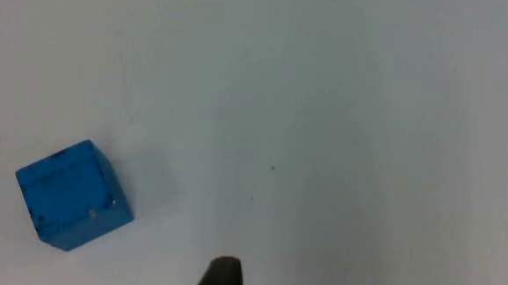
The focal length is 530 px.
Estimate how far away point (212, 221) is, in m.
0.377
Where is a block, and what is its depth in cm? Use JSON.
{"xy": [72, 195], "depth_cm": 33.3}
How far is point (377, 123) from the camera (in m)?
0.400
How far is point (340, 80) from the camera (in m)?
0.411
